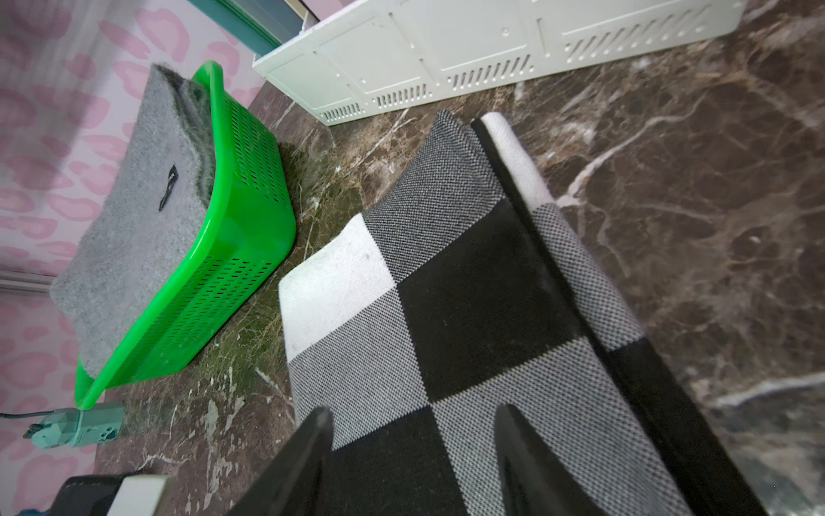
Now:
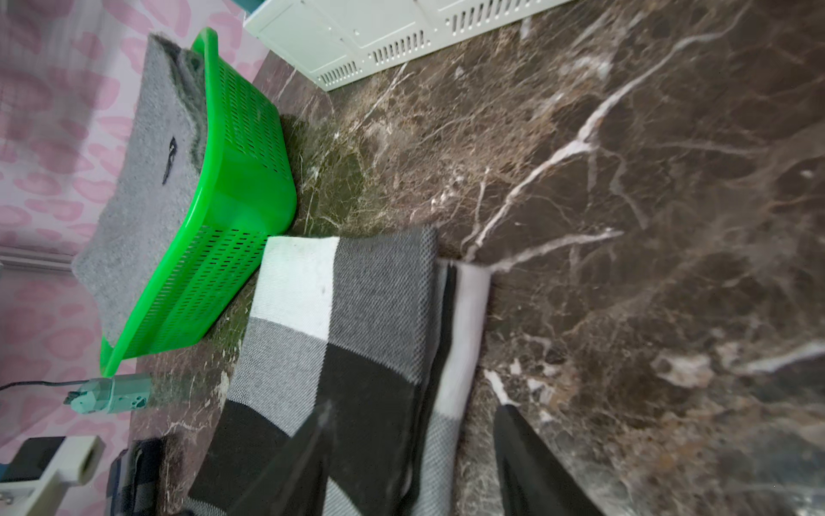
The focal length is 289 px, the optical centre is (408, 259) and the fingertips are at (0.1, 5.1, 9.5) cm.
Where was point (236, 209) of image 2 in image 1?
[238, 239]
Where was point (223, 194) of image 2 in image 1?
[227, 225]
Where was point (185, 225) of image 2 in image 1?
[189, 257]
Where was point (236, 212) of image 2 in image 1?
[238, 242]
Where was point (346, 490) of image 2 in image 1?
out of view
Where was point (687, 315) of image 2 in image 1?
[666, 355]
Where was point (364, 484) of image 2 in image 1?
out of view
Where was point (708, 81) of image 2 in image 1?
[675, 155]
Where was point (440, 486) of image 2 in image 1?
out of view
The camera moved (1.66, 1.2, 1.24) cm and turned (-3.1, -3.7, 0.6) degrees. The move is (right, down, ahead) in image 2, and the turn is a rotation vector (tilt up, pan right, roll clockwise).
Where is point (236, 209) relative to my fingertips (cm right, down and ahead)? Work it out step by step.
In image 1: (238, 239)
Lens distortion: small
Corrected for the turn = (238, 239) rotated by (3.1, 3.7, -0.6) degrees = (261, 226)
Shift in x = 261 - 236 = 25 px
Pixels from centre = 261 - 408 = -147 px
Depth = (focal length · move right - pixels from centre · move ahead) / shift = (289 · 1.66 - (-147) · 1.24) / 25 = (479.74 - (-182.28)) / 25 = 662.02 / 25 = 26.5 cm
Right of the camera ≈ -15.9 cm
Down from the camera ≈ -4.2 cm
From the fingertips = (right, down, depth) - fingertips = (-15.9, -4.2, 26.5) - (0.1, 5.1, 9.5) = (-16.0, -9.3, 17.0) cm
Between the fingers? no
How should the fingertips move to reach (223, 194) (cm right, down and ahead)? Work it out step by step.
In image 1: (227, 225)
Lens distortion: small
Corrected for the turn = (227, 225) rotated by (3.1, 3.7, -0.6) degrees = (250, 212)
Shift in x = 250 - 223 = 27 px
Pixels from centre = 250 - 408 = -158 px
Depth = (focal length · move right - pixels from centre · move ahead) / shift = (289 · 1.66 - (-158) · 1.24) / 27 = (479.74 - (-195.92)) / 27 = 675.66 / 27 = 25.0 cm
Right of the camera ≈ -16.1 cm
Down from the camera ≈ -5.2 cm
From the fingertips = (right, down, depth) - fingertips = (-16.1, -5.2, 25.0) - (0.1, 5.1, 9.5) = (-16.2, -10.3, 15.5) cm
Between the fingers? no
